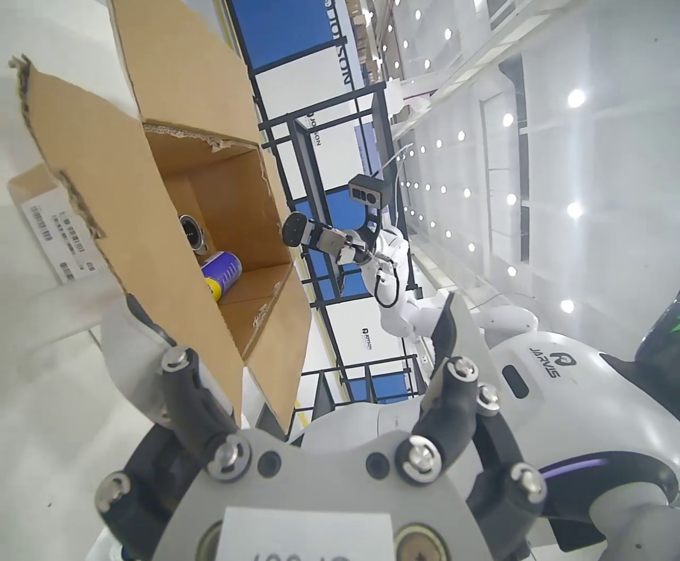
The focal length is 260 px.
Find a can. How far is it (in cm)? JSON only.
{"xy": [223, 268], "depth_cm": 43.4}
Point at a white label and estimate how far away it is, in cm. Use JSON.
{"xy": [253, 534], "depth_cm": 4.5}
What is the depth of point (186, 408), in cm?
6.5
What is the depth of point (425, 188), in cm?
610.9
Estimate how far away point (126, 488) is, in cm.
6.4
